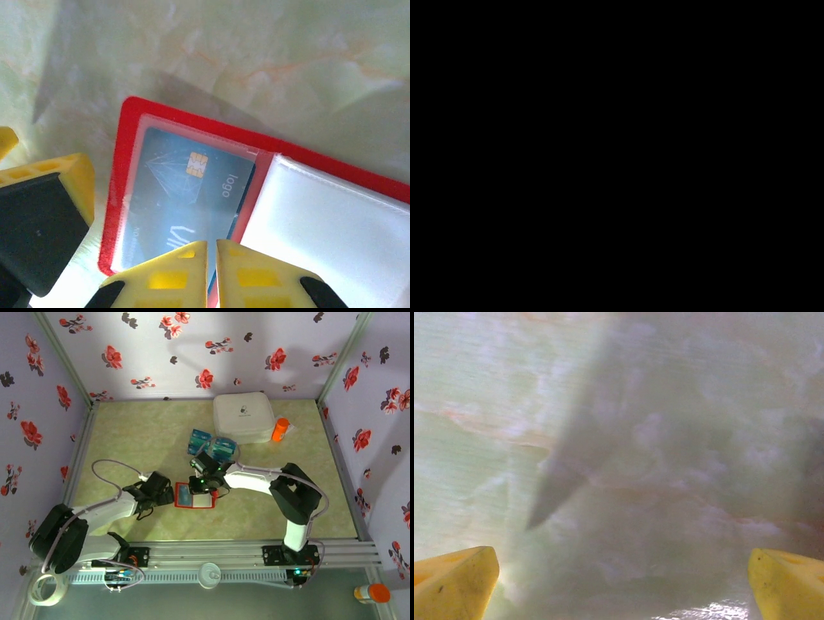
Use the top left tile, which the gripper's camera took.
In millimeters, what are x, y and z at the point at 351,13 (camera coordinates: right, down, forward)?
(55, -53, 94)

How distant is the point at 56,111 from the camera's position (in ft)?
0.60

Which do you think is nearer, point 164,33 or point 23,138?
point 164,33

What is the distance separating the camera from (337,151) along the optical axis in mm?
102

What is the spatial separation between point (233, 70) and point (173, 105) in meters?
0.04

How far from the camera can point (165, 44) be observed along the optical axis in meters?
0.13

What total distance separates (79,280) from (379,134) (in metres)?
0.23

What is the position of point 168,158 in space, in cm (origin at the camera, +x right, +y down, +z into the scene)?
(-1.7, 0.2, 11.7)

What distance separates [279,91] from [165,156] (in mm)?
59

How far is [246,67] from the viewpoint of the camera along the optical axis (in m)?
0.12

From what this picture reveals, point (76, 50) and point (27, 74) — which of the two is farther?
point (27, 74)

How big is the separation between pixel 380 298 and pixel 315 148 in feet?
0.21

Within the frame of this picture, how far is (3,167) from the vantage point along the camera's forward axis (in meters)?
0.23

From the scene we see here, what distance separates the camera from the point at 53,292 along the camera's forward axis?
22.0 cm

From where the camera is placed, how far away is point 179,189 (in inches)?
4.75

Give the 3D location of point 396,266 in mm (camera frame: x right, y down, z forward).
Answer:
(73, 43, 94)

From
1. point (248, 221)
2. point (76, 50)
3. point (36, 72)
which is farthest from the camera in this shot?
point (36, 72)

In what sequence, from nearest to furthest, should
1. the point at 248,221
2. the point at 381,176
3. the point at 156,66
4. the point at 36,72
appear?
the point at 381,176 → the point at 248,221 → the point at 156,66 → the point at 36,72

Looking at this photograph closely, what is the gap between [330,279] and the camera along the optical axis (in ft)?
0.34

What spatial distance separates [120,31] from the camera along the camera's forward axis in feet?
0.48

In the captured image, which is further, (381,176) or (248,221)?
(248,221)

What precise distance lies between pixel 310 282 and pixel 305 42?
8.9cm
